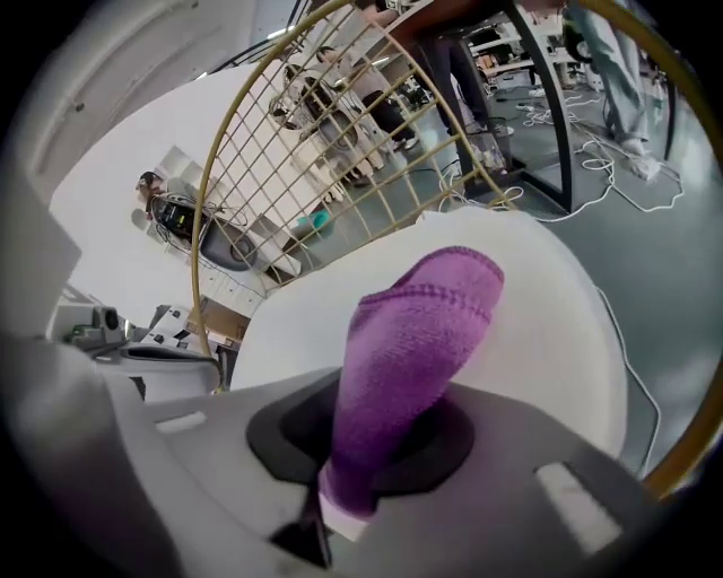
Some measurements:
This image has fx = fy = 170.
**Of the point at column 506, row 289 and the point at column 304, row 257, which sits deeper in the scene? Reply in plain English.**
Looking at the point at column 506, row 289 and the point at column 304, row 257, the one further back is the point at column 304, row 257.

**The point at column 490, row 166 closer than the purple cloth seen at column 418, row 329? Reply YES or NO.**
NO

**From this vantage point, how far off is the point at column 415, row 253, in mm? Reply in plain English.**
The distance from the camera to the point at column 415, row 253 comes out to 159 mm.

